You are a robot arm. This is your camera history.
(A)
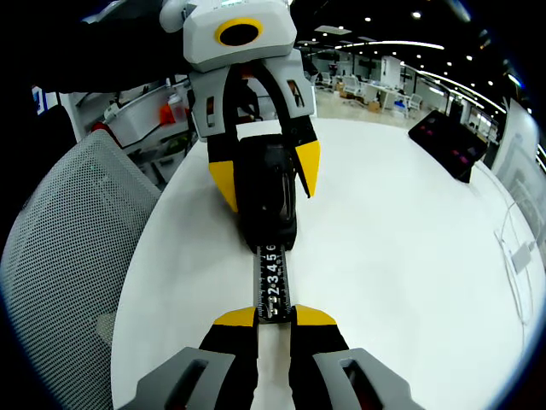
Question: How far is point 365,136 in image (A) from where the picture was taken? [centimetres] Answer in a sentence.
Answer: It's about 35.1 cm away.

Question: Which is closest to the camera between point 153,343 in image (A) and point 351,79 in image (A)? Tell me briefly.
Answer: Point 153,343 in image (A), I think.

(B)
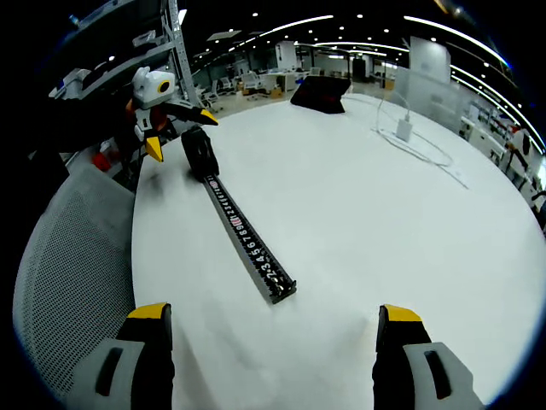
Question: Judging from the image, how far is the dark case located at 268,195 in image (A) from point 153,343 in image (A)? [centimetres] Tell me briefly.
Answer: Estimated: 16.4 cm.

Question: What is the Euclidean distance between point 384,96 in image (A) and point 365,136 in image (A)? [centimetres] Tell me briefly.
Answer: About 398.6 cm, straight-line.

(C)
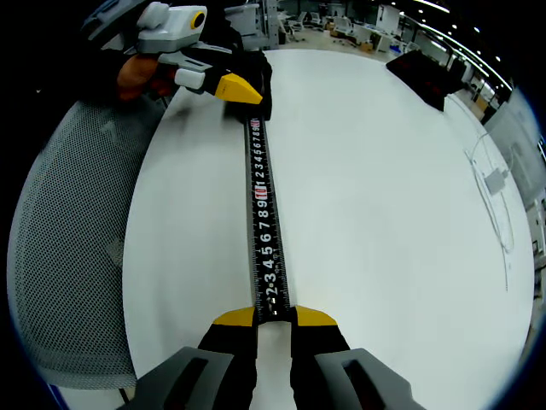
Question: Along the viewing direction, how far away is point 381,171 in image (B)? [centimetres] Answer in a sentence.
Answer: That's 26.2 cm.

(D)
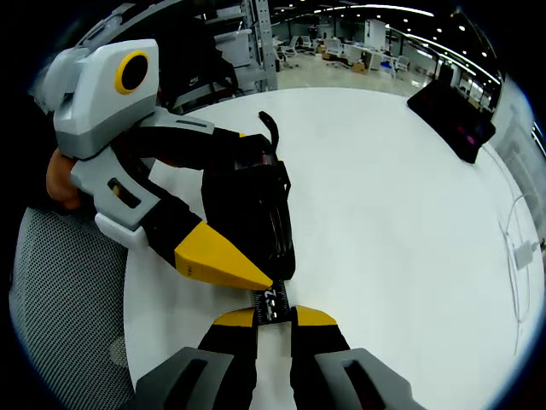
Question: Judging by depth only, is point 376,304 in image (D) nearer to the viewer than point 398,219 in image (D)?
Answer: Yes.

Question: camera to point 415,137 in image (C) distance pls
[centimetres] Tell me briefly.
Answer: Looks like 19.7 cm.

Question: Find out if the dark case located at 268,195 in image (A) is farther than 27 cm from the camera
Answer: No.

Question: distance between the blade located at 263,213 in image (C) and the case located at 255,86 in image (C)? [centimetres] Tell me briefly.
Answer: roughly 15.3 cm

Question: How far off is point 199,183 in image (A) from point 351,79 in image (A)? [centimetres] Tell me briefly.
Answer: Straight line: 430.1 cm.

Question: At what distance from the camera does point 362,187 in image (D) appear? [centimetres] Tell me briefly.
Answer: Estimated at 18.3 cm.

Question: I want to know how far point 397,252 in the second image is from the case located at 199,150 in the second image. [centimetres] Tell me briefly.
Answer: About 32.0 cm, straight-line.

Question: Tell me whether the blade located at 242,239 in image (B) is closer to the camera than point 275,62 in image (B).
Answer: Yes.

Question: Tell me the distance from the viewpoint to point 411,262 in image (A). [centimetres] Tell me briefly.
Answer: About 14.0 cm.

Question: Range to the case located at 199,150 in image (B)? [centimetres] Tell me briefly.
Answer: 26.9 cm or so.

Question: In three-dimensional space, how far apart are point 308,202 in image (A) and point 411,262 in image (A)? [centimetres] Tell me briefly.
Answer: About 13.4 cm.

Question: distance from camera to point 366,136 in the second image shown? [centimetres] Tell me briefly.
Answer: Depth: 36.0 cm.

